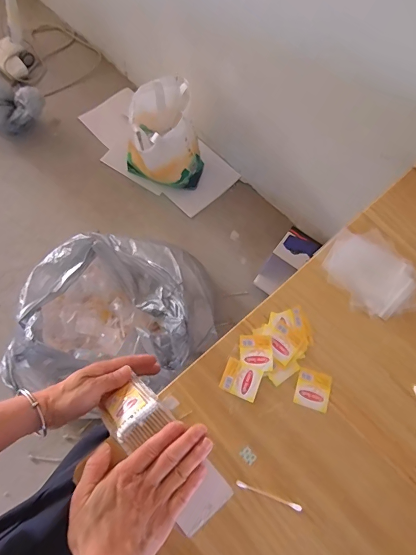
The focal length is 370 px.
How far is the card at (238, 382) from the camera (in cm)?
46.1
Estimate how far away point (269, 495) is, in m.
0.41
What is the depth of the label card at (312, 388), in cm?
46.3
